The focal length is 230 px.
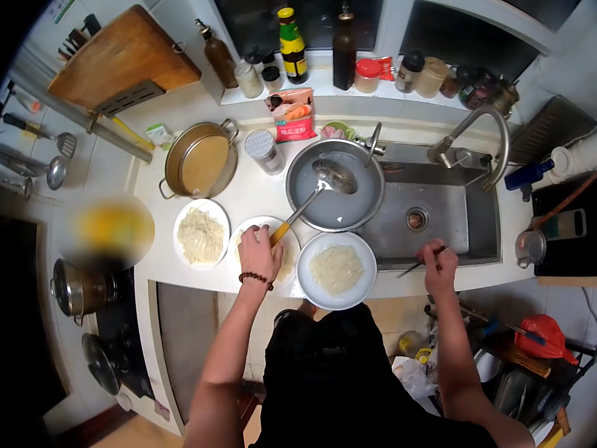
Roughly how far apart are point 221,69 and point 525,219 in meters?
1.28

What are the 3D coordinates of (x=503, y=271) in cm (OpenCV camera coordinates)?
(74.5, 18.7, 58.0)

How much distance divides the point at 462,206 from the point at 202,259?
1.09 m

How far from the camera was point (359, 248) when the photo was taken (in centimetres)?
66.4

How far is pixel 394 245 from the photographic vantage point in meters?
0.88

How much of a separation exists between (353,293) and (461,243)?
59.1 centimetres

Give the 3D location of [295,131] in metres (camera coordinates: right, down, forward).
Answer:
(-0.015, -0.297, 0.699)

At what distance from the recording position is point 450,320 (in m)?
0.34

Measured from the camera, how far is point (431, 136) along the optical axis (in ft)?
2.27

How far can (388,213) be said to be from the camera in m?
0.92

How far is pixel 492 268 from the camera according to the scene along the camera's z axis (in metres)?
0.61

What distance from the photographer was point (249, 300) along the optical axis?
1.452ft

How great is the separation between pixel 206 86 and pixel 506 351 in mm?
1350

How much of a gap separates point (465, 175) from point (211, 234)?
1035mm

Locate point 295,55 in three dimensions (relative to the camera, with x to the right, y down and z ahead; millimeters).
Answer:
(-24, -459, 508)

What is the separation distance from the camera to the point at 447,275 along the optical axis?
351 mm

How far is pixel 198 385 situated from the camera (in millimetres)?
310

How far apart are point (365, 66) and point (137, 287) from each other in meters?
1.18
